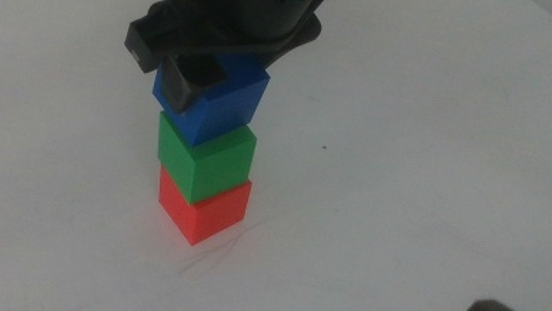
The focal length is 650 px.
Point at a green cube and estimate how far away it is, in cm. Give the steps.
Location: (207, 167)
Endpoints: (159, 155), (248, 169)
Apparent size = √((248 − 159)² + (169 − 155)²) = 90 px
Physical size ≈ 6.6 cm
Distance from the camera = focal length × physical size ÷ apparent size = 650 × 6.6 ÷ 90 = 47.7 cm
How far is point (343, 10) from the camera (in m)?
0.728
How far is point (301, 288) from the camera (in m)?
0.506
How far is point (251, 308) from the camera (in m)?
0.492
